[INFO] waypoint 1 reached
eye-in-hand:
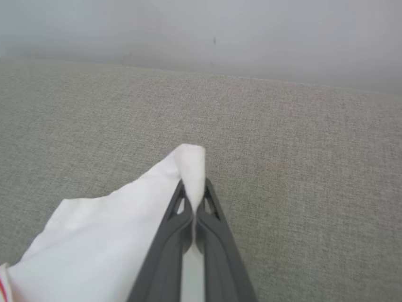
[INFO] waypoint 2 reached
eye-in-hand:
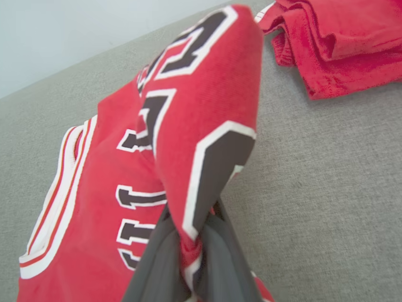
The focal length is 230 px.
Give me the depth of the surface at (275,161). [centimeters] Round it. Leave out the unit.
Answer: 18
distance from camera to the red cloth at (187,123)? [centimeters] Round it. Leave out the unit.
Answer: 8
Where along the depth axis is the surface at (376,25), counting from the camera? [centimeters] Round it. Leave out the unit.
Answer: 16
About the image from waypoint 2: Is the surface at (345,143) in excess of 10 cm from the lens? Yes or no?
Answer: Yes.
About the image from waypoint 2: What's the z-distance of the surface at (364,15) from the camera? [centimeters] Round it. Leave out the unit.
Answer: 17
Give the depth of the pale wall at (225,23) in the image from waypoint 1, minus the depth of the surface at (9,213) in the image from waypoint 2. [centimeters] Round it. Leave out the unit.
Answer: 12
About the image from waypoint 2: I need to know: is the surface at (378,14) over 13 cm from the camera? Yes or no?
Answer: Yes.
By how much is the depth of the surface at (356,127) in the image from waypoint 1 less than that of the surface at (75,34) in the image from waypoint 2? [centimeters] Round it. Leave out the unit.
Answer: 41
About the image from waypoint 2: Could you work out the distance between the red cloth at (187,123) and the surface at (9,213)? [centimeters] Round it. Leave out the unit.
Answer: 29
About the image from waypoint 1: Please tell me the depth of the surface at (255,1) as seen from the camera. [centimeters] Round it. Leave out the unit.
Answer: 33
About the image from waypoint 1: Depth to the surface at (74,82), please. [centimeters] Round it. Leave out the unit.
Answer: 24
